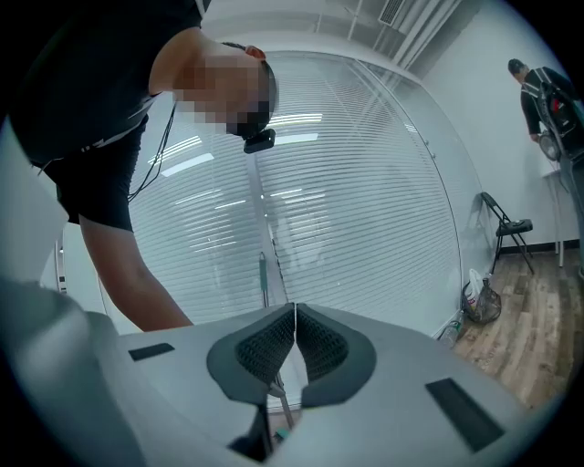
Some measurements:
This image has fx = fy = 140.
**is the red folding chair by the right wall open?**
Yes, it's open, but the chair is black rather than red.

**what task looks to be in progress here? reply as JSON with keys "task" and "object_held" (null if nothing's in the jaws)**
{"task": "unclear, a person is leaning over and reaching down near the gripper", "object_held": null}

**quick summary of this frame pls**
A fisheye view over a gripper's dark jaws shows a person in black with a head-mounted device leaning in on the left, glass panels with white blinds behind, and another person near a folding chair on the right.

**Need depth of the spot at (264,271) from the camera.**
Depth: 45.3 centimeters.

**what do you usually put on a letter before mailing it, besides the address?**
A postage stamp

